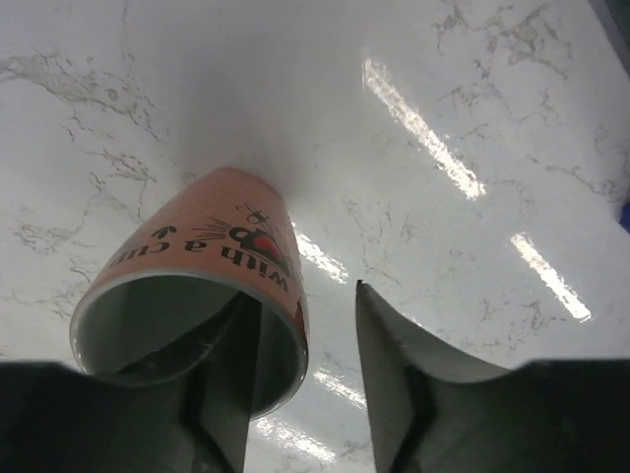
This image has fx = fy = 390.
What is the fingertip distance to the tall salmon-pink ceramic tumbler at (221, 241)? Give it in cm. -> 5.1 centimeters
